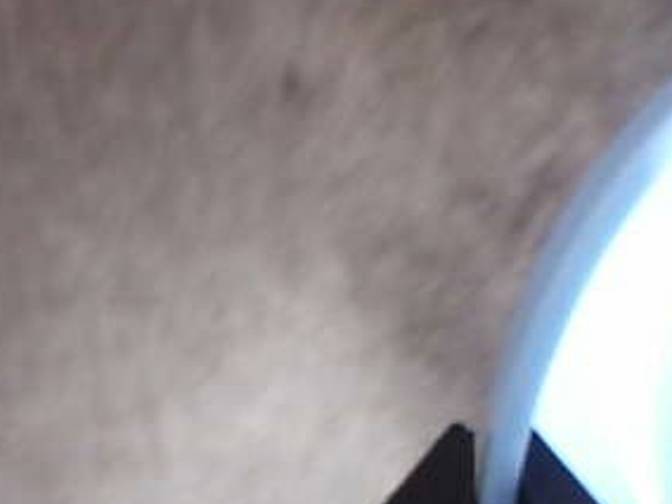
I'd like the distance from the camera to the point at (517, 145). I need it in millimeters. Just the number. 161
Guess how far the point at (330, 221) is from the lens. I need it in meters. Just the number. 0.155
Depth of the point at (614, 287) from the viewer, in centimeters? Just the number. 16.0
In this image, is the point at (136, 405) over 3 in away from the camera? yes
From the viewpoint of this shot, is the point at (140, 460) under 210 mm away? yes
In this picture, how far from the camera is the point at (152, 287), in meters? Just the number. 0.151
